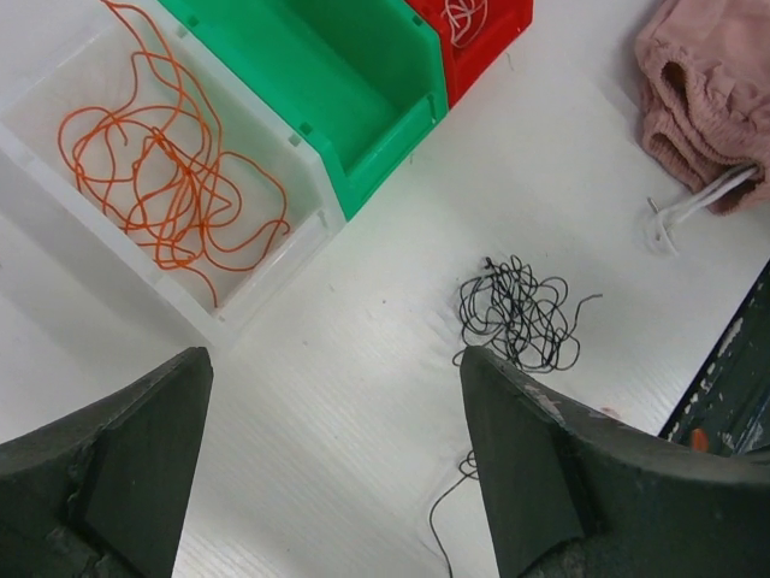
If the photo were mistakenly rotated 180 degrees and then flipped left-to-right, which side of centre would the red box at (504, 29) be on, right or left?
right

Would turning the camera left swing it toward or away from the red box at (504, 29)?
away from

